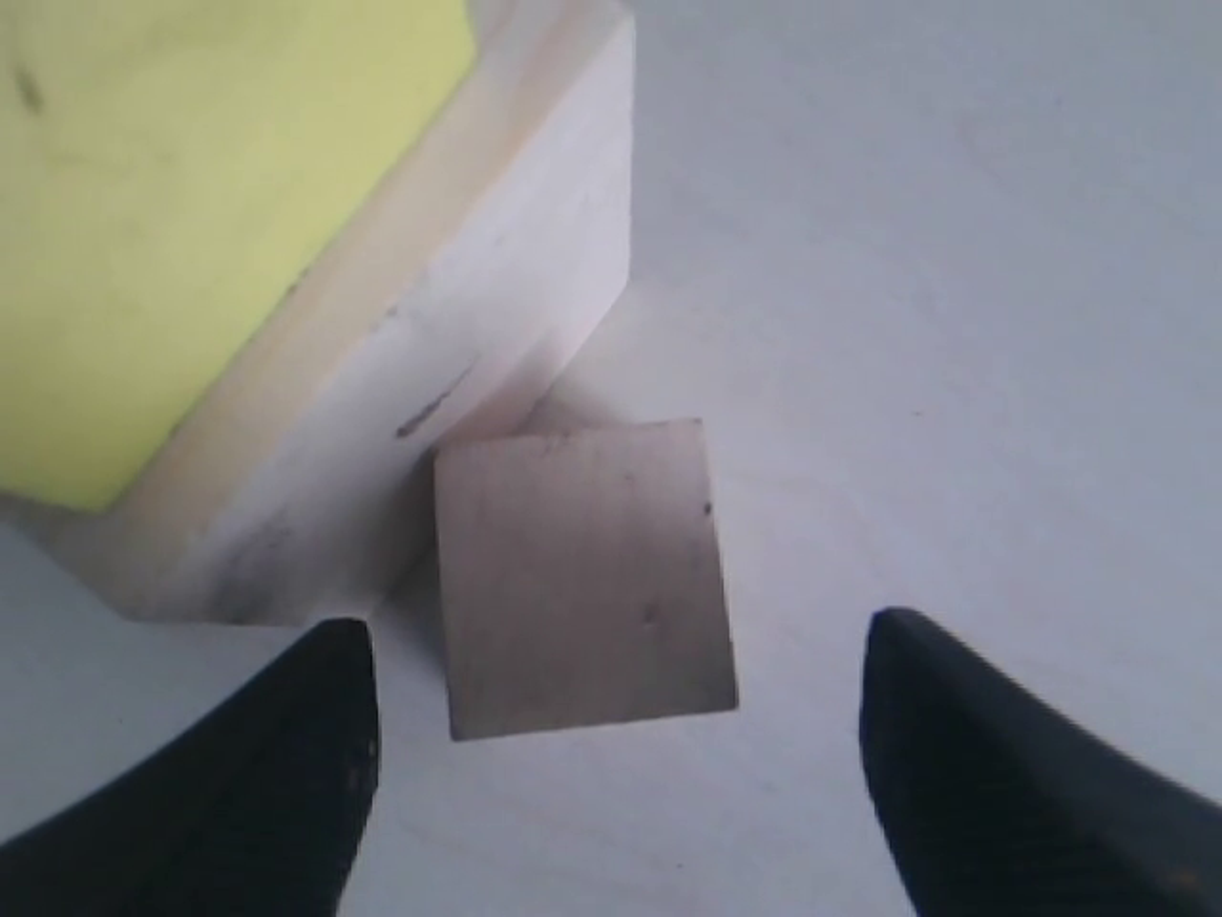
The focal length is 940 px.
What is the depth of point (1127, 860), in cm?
6.6
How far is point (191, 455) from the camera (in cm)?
9.1
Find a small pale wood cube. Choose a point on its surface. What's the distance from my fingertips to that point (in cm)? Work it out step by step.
Where the fingertips would meet: pixel (620, 686), depth ≈ 12.0 cm
Small pale wood cube: pixel (583, 593), depth ≈ 12.6 cm
Forward = object depth − fingertip depth = 12.6 − 12.0 = 0.6 cm
Right of the fingertips ≈ -0.5 cm
Down from the fingertips ≈ -1.1 cm
Total distance = √(forward² + right² + down²) = √(0.6² + (-0.5)² + (-1.1)²) = 1.3 cm
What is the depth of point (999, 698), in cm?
9.3
